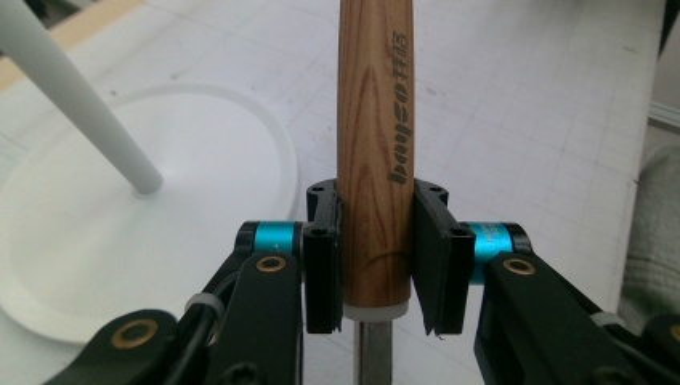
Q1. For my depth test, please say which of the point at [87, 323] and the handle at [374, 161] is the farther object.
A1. The farther one is the point at [87, 323].

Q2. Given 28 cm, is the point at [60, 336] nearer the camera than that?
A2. Yes.

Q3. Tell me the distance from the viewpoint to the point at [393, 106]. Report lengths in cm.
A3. The camera is 9.2 cm from the point at [393, 106].

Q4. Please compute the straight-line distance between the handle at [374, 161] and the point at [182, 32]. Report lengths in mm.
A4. Approximately 355 mm.

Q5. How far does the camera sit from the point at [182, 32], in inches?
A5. I'd estimate 14.1 in.

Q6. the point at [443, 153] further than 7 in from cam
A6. Yes.

